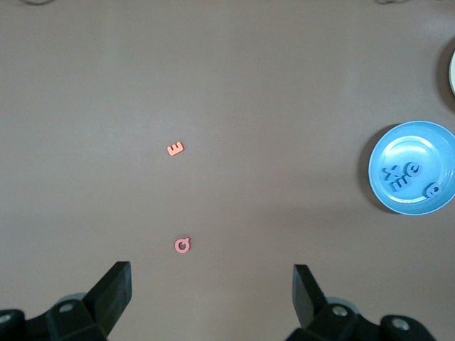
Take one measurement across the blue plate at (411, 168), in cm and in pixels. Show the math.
True size ~ 19.5 cm
Edge pixels: (411, 121), (411, 214)
Size in pixels = 214 - 121 = 93 px
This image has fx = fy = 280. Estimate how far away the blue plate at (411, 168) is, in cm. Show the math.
Depth = focal length * true size / size in pixels = 280 * 19.5 / 93 = 58.7 cm
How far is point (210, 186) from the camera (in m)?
0.61
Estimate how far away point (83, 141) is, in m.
0.62
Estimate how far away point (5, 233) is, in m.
0.64
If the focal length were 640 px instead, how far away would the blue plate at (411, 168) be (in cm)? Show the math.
Depth = focal length * true size / size in pixels = 640 * 19.5 / 93 = 134.2 cm
